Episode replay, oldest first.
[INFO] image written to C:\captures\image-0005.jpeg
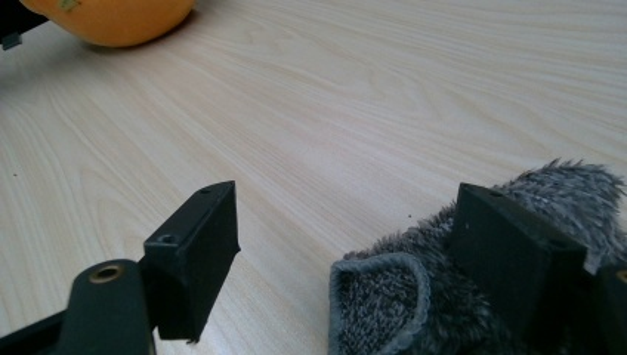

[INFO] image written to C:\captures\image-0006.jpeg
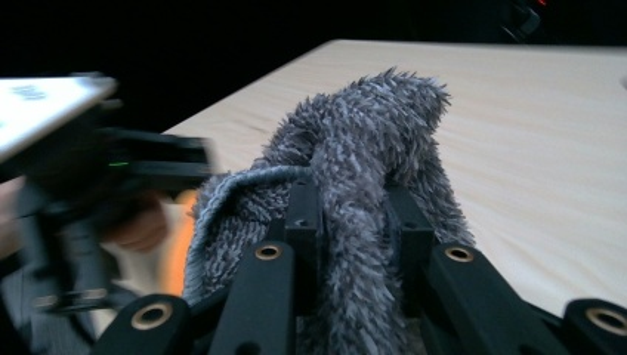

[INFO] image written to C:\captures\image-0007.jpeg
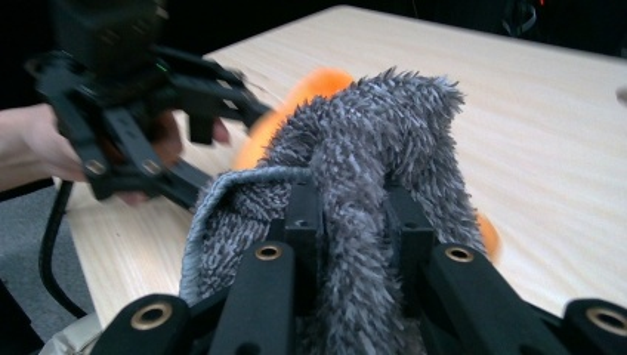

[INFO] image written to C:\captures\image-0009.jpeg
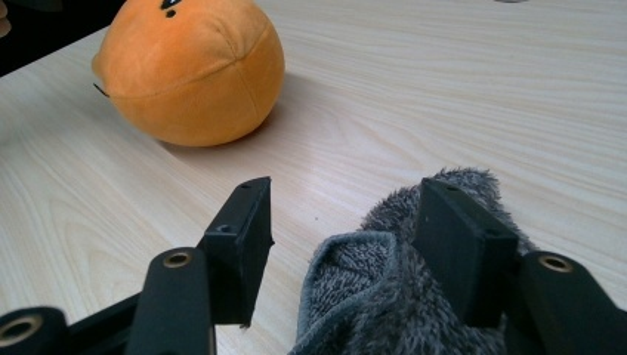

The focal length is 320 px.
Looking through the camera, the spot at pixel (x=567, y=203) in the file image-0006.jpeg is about 0.24 meters away.
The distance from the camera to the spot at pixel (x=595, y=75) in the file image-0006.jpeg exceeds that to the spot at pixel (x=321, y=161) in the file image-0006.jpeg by 0.26 meters.
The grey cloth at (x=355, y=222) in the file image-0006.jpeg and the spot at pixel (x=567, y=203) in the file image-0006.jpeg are 0.24 meters apart.
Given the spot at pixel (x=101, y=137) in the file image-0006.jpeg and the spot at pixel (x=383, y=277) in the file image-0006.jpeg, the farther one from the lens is the spot at pixel (x=101, y=137) in the file image-0006.jpeg.
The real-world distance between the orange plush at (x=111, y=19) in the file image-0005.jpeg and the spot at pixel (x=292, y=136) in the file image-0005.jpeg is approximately 0.22 meters.
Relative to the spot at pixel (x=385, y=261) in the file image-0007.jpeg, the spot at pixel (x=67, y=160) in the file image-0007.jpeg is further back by 0.13 meters.
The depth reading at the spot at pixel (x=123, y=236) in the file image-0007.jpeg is 0.27 meters.
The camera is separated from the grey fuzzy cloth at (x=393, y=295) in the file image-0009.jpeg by 0.13 meters.
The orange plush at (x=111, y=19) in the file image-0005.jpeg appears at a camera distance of 0.28 meters.
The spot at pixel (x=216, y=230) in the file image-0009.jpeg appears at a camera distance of 0.07 meters.
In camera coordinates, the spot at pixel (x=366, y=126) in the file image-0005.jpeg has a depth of 0.19 meters.
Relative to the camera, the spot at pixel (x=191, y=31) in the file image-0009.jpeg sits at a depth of 0.19 meters.
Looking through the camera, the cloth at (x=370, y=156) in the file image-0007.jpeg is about 0.09 meters away.
